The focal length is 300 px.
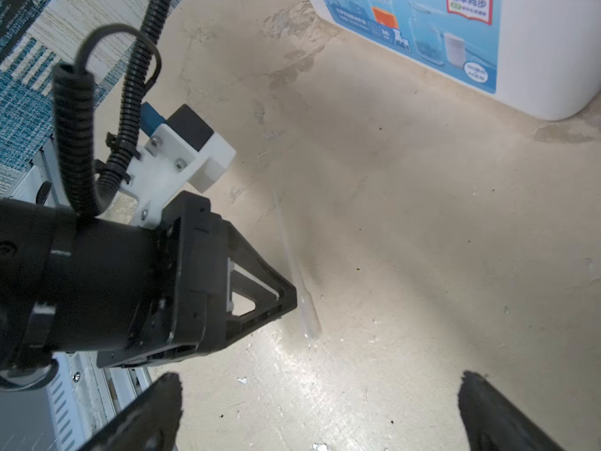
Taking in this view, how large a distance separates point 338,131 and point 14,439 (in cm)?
48.2

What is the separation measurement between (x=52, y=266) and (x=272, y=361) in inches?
6.55

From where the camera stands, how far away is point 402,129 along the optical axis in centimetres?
25.2

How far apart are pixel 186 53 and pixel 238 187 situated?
0.856ft

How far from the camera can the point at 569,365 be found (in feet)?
0.527

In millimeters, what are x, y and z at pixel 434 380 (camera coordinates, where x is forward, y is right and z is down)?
(190, 88, 94)

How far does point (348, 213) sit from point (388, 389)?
127 millimetres

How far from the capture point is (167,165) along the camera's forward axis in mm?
187

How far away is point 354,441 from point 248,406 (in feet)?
0.293

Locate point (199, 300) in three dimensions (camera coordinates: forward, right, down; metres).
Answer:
(0.141, -0.045, 0.032)

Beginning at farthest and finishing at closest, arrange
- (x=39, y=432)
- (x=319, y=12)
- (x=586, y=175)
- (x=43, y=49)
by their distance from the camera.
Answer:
(x=43, y=49)
(x=39, y=432)
(x=319, y=12)
(x=586, y=175)

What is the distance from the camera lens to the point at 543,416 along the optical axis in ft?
0.525

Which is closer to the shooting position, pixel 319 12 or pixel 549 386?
pixel 549 386

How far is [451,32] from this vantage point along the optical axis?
0.611 feet

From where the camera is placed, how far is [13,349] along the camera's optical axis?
0.405 ft

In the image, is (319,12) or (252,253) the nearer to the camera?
(252,253)

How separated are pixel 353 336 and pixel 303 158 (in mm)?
160

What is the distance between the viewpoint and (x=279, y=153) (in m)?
0.310

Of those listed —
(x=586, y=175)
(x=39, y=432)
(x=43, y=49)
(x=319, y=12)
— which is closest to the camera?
(x=586, y=175)

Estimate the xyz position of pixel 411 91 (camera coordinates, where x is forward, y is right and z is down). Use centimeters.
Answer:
(25.9, 9.9, -11.1)

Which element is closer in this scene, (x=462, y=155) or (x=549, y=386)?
(x=549, y=386)

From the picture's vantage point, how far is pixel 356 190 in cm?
25.7

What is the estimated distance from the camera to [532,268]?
7.13 inches
